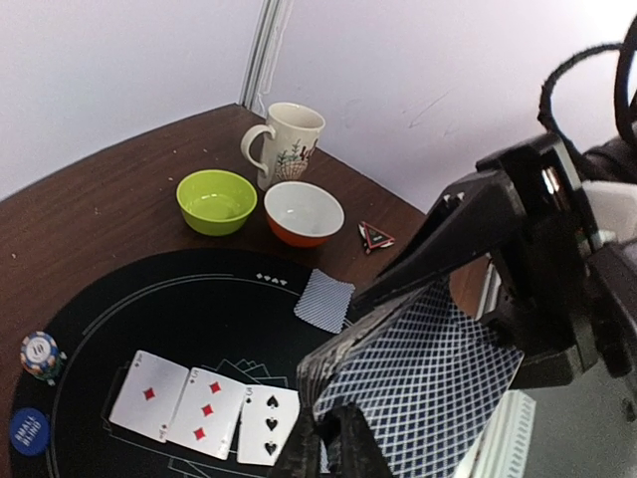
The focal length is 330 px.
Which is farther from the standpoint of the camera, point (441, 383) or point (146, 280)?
point (146, 280)

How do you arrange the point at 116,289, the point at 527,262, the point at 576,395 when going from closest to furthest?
1. the point at 527,262
2. the point at 116,289
3. the point at 576,395

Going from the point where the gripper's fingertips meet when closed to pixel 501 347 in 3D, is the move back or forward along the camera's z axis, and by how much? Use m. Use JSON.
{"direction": "forward", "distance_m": 0.039}

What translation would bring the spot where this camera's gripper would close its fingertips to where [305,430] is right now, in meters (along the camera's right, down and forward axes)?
(-0.007, -0.007, -0.018)

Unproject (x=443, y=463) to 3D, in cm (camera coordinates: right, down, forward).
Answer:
(3.6, 6.6, 8.5)

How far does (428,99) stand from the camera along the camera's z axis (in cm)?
60.9

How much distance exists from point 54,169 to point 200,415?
477 millimetres

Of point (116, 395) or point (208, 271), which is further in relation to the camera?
point (208, 271)

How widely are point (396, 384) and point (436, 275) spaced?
0.138ft

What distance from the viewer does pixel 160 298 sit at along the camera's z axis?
36.0cm

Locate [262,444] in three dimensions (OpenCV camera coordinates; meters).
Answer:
(-0.064, 0.188, 0.282)

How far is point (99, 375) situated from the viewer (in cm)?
27.1

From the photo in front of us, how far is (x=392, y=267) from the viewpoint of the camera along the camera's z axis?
0.472ft

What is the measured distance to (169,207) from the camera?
464 millimetres

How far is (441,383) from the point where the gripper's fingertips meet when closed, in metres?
0.042

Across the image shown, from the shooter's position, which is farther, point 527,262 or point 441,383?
point 527,262

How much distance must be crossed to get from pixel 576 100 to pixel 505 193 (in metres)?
0.594

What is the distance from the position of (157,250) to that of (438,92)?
57.6 centimetres

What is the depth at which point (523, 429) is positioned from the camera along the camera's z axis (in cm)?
38.0

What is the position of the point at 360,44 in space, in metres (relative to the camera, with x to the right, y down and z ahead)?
(0.068, -0.431, 0.613)

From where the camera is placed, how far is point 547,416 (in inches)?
15.97

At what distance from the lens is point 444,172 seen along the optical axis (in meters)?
0.668

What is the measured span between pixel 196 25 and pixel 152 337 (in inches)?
22.71

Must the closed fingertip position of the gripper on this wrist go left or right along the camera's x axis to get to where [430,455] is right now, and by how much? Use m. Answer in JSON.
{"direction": "right", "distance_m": 0.031}

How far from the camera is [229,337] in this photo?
35.9 cm

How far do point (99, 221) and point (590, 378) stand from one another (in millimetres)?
903

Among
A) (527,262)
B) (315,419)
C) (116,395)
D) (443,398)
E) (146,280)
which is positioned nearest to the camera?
(315,419)
